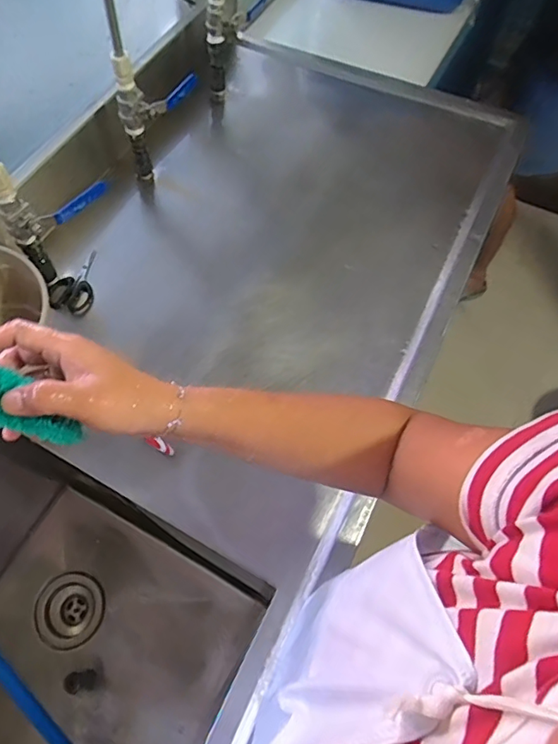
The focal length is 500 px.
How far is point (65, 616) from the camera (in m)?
0.839
